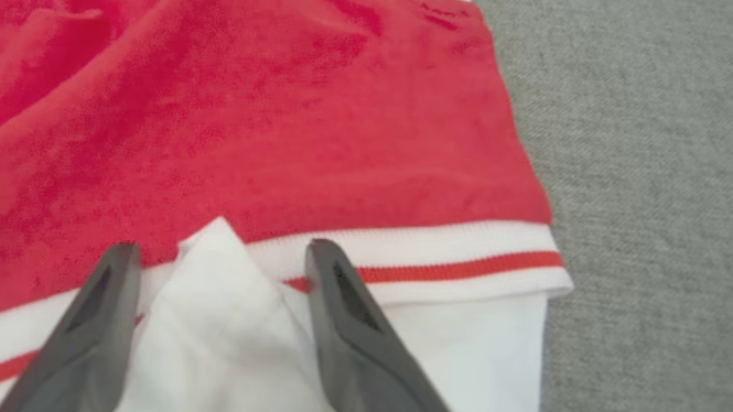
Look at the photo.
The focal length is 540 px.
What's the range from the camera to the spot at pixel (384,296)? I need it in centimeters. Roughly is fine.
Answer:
Roughly 11 centimeters.
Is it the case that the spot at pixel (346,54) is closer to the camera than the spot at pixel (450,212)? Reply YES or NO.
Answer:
NO.
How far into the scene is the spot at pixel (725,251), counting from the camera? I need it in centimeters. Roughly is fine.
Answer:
Roughly 14 centimeters.
